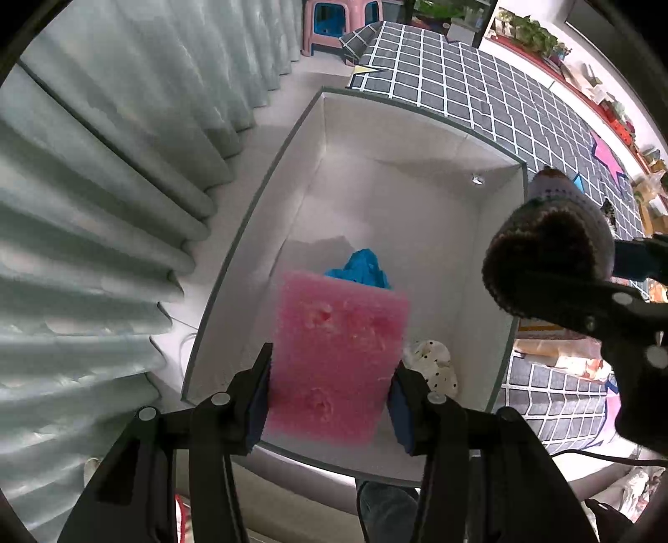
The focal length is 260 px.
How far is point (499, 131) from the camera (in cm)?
28.3
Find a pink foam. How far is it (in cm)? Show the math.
Location: (339, 332)
Edges: (273, 349), (394, 369)
Span in pixels = sqrt((394 - 273)^2 + (369 - 349)^2) = 123 px
Physical span: about 4.5 cm
Distance = focal length * physical span / span in pixels = 260 * 4.5 / 123 = 9.5 cm
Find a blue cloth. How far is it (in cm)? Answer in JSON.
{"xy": [363, 268], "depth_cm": 21.9}
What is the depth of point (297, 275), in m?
0.089
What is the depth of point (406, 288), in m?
0.247
